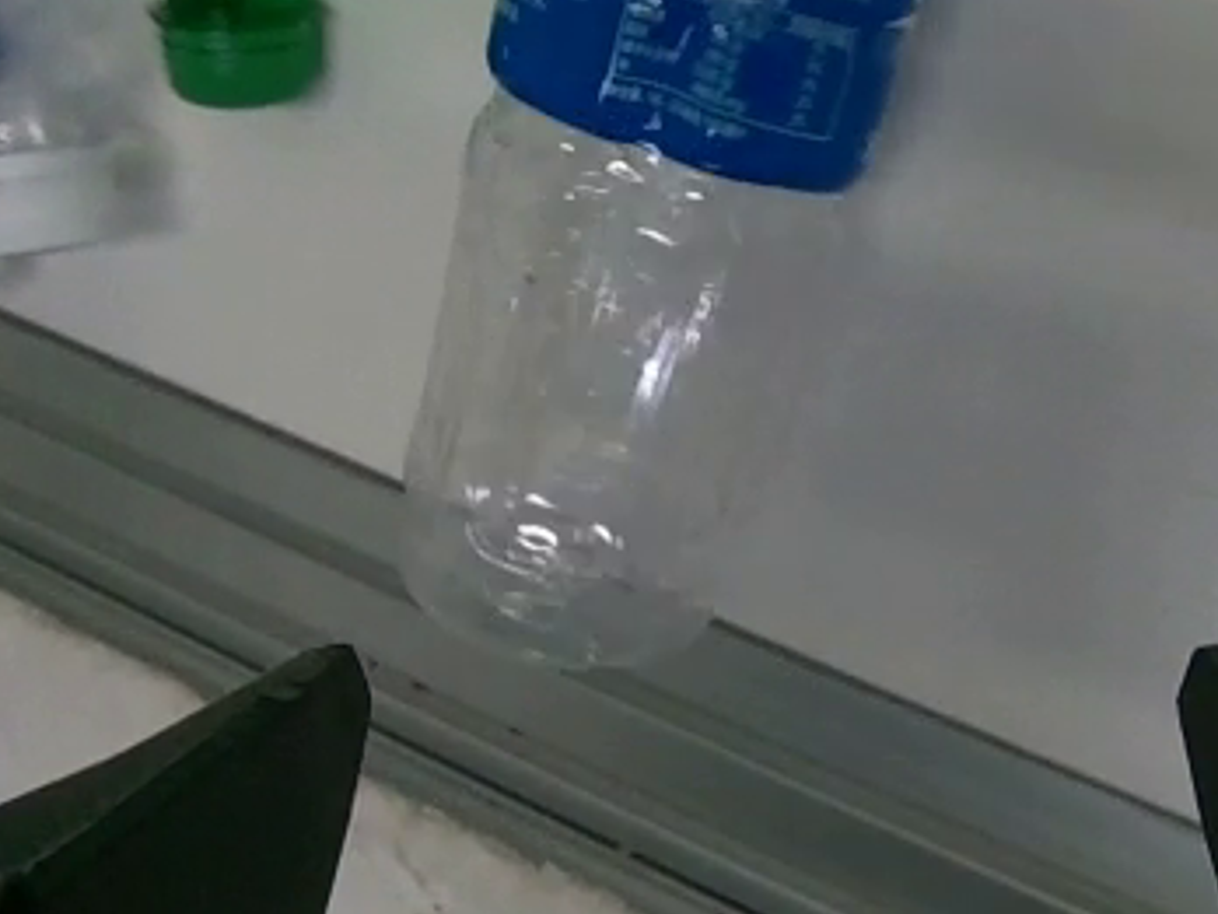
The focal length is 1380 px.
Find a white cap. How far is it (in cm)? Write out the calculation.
Location: (36, 197)
Endpoints: (32, 153), (43, 251)
Size in pixels = √((43 - 32)² + (251 - 153)²) = 99 px
Real size ≈ 2.0 cm
Distance = focal length · real size / size in pixels = 1380 · 2.0 / 99 = 27.9 cm
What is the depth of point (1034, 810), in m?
0.278
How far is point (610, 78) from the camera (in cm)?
20.0
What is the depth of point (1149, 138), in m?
0.232
